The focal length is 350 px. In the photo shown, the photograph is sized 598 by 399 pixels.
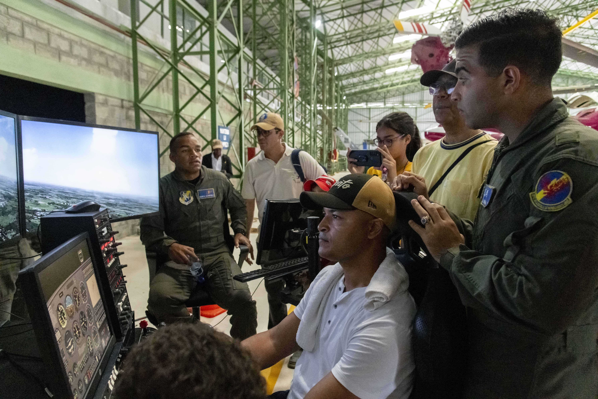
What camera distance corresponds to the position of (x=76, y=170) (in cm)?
178

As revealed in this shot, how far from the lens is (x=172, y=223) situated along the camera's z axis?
2648mm

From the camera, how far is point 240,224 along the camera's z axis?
2887 millimetres

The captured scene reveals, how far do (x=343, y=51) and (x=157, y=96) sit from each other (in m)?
15.0

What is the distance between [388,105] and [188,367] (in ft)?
111

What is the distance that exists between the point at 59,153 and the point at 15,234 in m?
0.46

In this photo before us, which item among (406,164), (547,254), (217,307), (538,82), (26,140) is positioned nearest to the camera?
(547,254)

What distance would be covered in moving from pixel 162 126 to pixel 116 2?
6.51 feet

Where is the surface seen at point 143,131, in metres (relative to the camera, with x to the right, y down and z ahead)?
(-1.00, -0.44, 2.24)

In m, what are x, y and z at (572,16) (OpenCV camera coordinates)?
(13.16, -8.83, 16.70)

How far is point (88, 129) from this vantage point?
72.9 inches

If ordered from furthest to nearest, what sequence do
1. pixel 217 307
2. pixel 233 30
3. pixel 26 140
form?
pixel 233 30, pixel 217 307, pixel 26 140

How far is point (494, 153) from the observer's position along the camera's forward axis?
1209 millimetres

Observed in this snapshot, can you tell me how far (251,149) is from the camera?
928 centimetres

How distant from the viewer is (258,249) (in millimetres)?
2072

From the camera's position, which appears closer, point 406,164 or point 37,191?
point 37,191

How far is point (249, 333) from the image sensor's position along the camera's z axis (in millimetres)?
2473

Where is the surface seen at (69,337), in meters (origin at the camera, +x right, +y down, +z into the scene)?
(-0.61, 0.36, 0.91)

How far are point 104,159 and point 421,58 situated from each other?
20.7 ft

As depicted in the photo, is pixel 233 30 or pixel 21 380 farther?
pixel 233 30

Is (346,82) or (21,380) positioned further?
(346,82)

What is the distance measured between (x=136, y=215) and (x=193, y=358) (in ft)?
5.86

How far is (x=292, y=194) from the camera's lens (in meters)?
3.04
